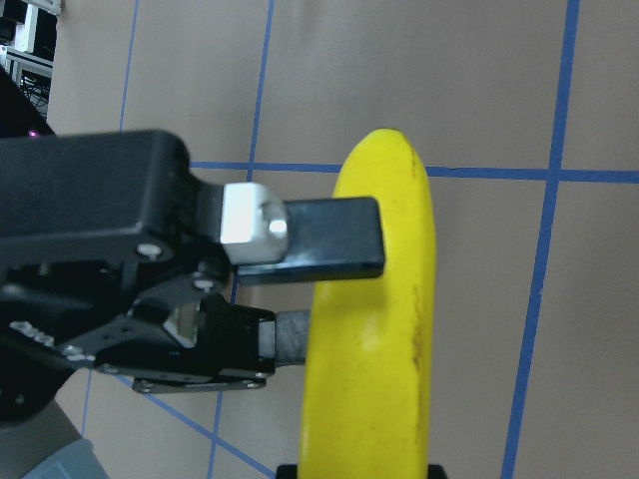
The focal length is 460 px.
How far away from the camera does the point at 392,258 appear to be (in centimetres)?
14.6

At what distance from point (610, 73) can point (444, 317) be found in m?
0.259

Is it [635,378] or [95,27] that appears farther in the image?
[95,27]

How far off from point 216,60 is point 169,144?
0.672m

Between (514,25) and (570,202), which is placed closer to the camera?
(570,202)

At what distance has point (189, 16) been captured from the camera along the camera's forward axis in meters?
0.782

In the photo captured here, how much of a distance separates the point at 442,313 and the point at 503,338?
2.46 inches

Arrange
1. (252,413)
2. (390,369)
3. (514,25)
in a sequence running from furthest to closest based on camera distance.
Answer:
(252,413)
(514,25)
(390,369)

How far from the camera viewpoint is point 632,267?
36.3 centimetres

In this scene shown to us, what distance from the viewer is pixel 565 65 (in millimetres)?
403

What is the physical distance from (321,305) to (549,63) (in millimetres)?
376

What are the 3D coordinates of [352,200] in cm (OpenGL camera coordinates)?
(1.0, 1.1, -13.4)

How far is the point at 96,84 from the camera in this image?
3.259 feet

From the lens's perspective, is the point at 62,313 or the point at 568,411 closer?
the point at 62,313

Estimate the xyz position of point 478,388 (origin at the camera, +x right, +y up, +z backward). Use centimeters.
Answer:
(15.0, -14.3, -43.5)

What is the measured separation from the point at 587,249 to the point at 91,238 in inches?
15.42

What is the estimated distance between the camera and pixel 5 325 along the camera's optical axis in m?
0.150

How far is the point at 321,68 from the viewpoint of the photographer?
23.03 inches

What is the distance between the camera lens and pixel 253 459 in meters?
0.623

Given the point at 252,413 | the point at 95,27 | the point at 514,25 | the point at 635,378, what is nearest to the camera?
the point at 635,378

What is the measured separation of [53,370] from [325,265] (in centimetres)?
12.2

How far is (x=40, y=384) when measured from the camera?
16.9 centimetres

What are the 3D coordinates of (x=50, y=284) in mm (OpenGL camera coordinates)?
(-81, -14, -138)
